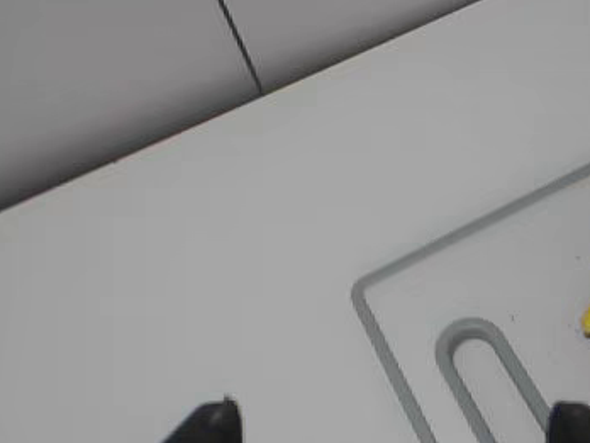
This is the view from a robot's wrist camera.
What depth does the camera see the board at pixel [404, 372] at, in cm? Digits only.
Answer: 46.3
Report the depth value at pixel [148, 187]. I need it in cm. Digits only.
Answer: 62.0
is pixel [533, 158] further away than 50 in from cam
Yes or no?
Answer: no
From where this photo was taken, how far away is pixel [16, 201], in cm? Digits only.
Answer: 68.0
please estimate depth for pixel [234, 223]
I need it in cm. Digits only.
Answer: 57.4
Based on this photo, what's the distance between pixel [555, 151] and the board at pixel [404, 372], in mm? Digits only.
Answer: 179
